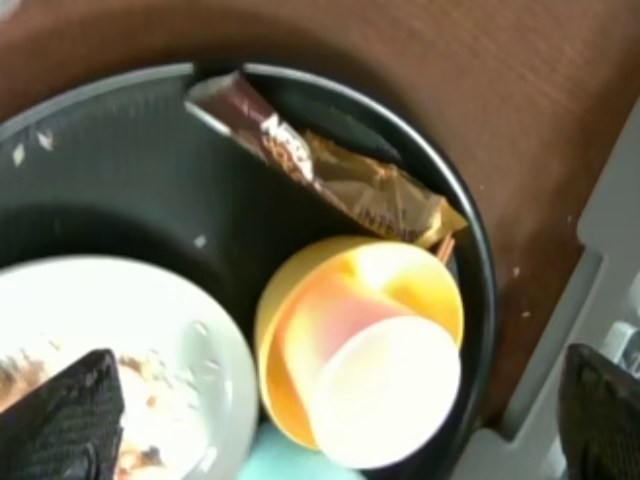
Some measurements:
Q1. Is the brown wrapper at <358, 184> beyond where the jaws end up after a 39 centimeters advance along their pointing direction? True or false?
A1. False

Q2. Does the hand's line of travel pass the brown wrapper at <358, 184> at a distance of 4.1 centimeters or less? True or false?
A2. False

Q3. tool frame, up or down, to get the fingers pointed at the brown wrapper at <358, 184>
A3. Down

